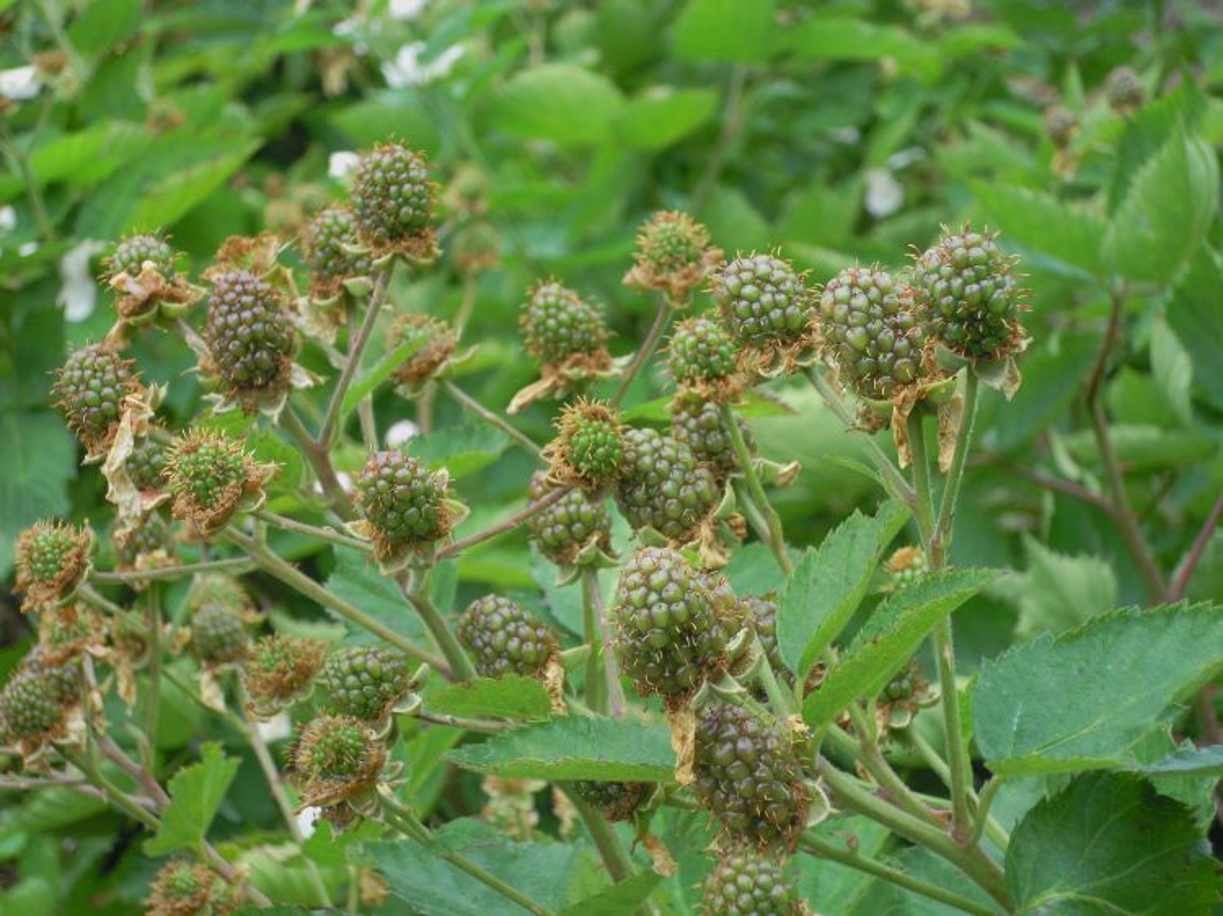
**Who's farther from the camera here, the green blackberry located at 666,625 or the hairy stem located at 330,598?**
the hairy stem

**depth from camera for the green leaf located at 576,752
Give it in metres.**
0.335 metres

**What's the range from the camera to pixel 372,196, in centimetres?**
40.6 centimetres

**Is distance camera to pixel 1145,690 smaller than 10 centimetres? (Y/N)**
N

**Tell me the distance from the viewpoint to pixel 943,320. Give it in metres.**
0.345 metres

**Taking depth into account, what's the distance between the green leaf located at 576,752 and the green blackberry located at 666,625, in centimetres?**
2.3 centimetres

